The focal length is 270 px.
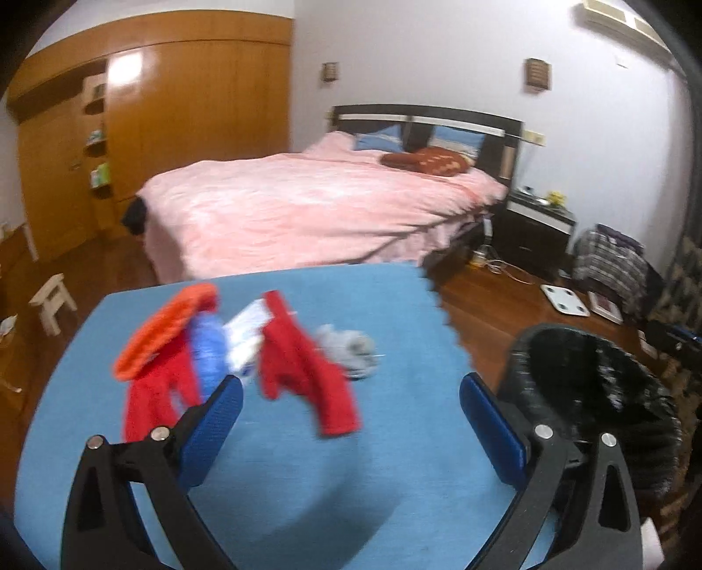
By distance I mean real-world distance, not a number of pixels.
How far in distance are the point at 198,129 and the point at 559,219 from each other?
10.981ft

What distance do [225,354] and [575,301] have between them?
185.1cm

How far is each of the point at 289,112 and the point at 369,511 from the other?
12.517 ft

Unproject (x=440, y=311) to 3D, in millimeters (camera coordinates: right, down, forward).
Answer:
(128, 18, 369)

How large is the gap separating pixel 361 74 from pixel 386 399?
293.8 cm

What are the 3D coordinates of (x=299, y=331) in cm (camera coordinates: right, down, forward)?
(-5.0, 3.1, 25.3)

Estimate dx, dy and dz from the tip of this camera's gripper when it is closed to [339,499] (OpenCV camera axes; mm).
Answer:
(-9, 120, 34)

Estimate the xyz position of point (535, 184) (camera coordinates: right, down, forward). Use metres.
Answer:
(1.366, -0.847, 1.516)

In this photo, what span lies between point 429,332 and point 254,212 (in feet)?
1.63

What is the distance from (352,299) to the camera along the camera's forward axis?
0.38 m

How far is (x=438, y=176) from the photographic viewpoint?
1.33 meters

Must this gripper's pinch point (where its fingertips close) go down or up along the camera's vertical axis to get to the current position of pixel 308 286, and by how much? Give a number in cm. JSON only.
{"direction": "up", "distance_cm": 5.3}

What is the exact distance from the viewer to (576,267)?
133.1cm

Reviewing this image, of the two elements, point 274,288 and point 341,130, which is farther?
point 341,130

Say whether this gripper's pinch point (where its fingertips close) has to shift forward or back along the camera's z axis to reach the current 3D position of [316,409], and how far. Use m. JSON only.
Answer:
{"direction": "forward", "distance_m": 0.104}

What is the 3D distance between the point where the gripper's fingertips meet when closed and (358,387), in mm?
138

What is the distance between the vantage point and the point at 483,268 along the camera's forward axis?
5.062ft

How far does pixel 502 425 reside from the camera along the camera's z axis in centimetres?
6.8

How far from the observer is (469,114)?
5.192 ft

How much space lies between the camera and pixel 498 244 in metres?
1.62

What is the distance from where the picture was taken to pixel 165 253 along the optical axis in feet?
2.94

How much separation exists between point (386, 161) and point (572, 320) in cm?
146.9

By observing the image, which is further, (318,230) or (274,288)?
(318,230)

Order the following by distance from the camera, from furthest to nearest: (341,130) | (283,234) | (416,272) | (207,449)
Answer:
1. (341,130)
2. (283,234)
3. (416,272)
4. (207,449)

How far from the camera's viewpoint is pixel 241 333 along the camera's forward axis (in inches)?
10.43

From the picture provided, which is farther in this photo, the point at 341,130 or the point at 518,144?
the point at 341,130

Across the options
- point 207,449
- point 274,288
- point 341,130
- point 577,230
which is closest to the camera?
point 207,449
